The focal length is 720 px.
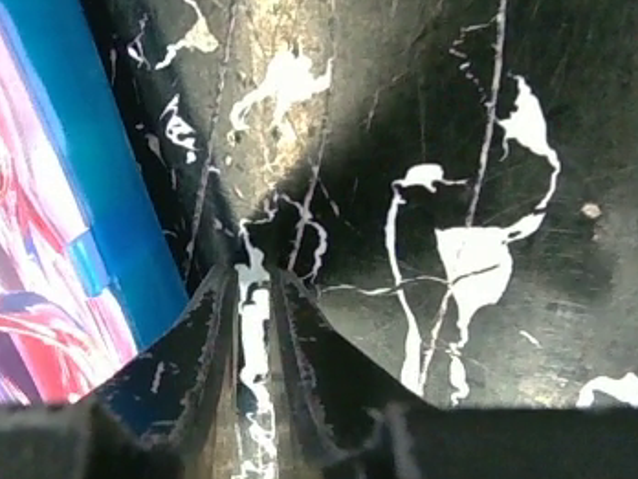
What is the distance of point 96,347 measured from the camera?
136 millimetres

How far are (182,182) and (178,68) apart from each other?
0.03 meters

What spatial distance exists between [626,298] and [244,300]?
7.5 centimetres

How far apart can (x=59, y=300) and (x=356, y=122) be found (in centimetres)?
6.4

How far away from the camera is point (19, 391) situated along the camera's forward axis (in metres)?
0.15

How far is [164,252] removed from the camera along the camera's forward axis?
0.454ft

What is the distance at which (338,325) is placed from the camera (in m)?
0.11

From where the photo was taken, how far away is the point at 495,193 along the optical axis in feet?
0.42

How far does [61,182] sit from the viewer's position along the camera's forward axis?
11.8cm

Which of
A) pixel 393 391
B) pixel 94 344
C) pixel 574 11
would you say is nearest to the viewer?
pixel 393 391

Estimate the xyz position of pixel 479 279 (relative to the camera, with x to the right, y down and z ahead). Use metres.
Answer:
(0.030, 0.007, 0.138)

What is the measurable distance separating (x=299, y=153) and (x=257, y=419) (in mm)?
73

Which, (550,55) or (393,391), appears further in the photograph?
(550,55)

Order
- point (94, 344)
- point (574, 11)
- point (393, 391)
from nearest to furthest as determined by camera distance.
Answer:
point (393, 391)
point (574, 11)
point (94, 344)

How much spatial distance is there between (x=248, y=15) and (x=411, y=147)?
0.04 m

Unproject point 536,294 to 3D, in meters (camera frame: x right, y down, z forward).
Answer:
(0.040, 0.010, 0.136)

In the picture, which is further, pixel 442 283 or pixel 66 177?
pixel 442 283

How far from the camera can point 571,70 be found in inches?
4.50

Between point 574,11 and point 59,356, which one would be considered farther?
point 59,356

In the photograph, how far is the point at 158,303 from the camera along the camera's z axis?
0.443ft

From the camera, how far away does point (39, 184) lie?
120mm

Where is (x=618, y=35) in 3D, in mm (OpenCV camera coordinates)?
(45, -31, 110)

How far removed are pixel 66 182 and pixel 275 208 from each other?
0.04 meters
